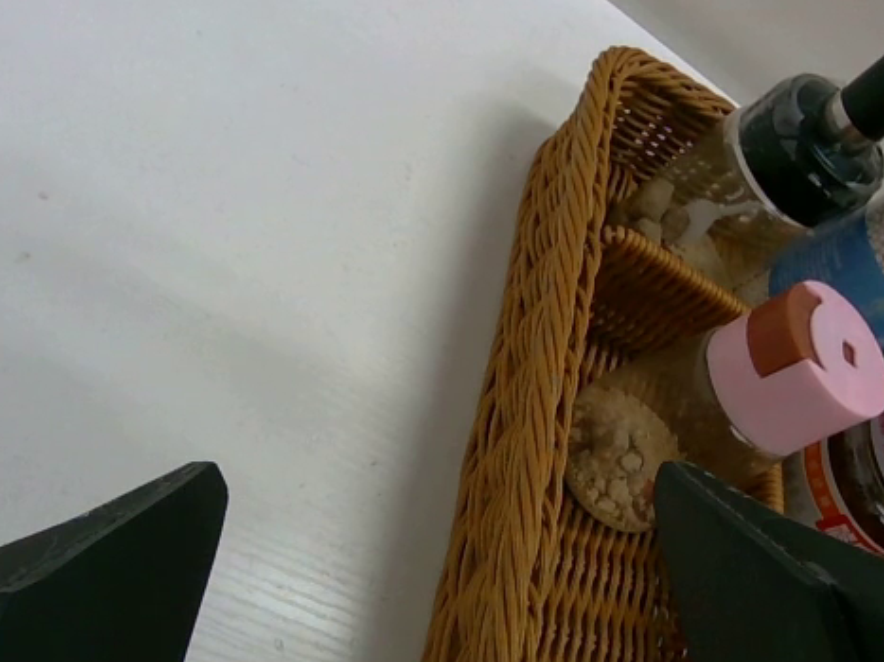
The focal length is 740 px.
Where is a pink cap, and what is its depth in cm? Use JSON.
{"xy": [799, 373], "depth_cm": 21.1}
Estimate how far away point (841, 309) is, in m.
0.233
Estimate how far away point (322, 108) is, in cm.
31.5
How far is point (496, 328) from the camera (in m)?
0.312
